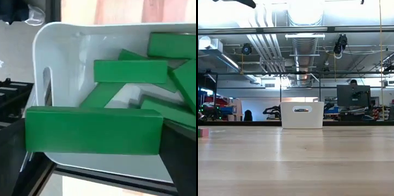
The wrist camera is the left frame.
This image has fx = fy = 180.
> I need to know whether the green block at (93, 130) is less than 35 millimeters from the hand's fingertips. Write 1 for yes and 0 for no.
1
